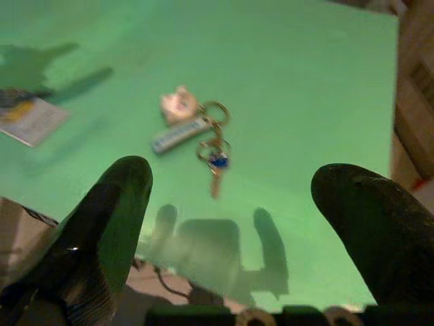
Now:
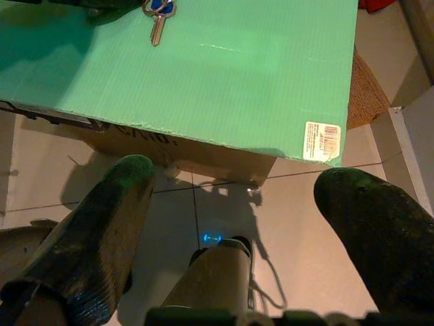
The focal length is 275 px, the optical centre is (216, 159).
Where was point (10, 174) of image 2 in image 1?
[12, 253]
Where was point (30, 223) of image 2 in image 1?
hidden
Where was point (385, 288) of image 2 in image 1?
on the gripper
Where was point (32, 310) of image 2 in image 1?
on the gripper
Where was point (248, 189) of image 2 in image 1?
hidden
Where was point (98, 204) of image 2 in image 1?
on the gripper
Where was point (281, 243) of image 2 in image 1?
out of view
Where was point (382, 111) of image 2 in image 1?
hidden
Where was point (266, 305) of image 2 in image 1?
out of view
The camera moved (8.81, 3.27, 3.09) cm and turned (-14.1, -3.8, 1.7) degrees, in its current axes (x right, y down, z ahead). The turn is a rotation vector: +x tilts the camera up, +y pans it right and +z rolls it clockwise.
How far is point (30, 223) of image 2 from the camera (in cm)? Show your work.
Match in image 1: hidden, so can't triangulate
Estimated depth ≈ 71.9 cm
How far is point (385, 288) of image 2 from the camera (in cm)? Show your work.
Match in image 1: it moves with the camera, so can't triangulate
Estimated depth ≈ 7.0 cm
